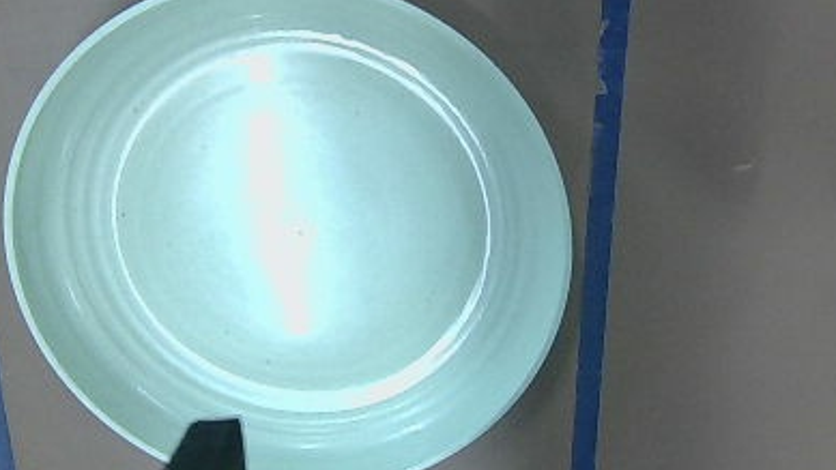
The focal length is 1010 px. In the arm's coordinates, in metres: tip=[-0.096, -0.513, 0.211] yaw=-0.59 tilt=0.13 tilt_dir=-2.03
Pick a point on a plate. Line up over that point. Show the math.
Plate: at (286, 213)
Where the gripper would land: (507, 126)
Gap right in the image ≈ -0.080 m
Gap up in the image ≈ -0.035 m
Image right, in the arm's axes = (cos(yaw), sin(yaw)) = (cos(-0.59), sin(-0.59)) = (0.831, -0.556)
Image up, in the arm's axes = (-sin(yaw), cos(yaw)) = (0.556, 0.831)
Move = gap right × image right + gap up × image up = -0.080 × (0.831, -0.556) + (-0.035) × (0.556, 0.831) = (-0.086, 0.015) m
New position = tip + move = (-0.096, -0.513) + (-0.086, 0.015) = (-0.182, -0.498) m
Distance to move = √((-0.086)² + 0.015²) = 0.087 m
Lined up to begin with (within 0.02 m)? 0.087 ≥ 0.02, so no
